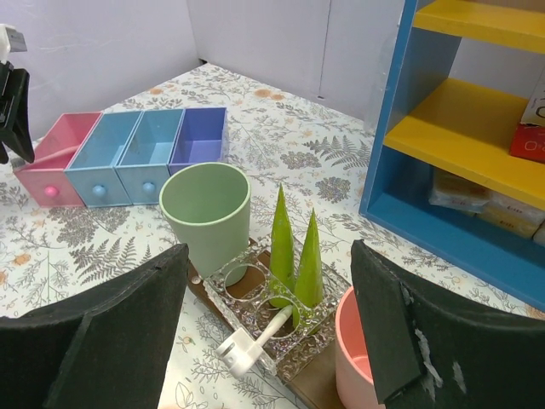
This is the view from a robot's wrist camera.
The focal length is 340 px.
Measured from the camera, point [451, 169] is 14.3 in away.
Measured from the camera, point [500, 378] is 2.2 in away.
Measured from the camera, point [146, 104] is 29.8 in away.
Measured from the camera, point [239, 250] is 13.7 in away.
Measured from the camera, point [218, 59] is 35.0 in away.
